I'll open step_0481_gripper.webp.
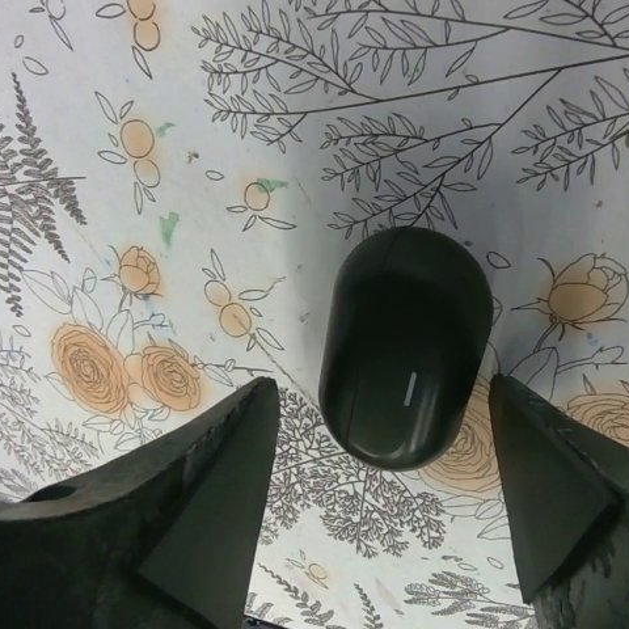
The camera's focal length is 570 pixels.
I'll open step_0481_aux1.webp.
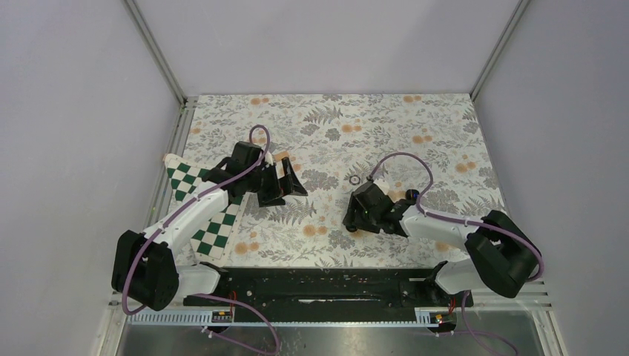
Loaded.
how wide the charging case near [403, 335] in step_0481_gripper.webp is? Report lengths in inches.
1.5 inches

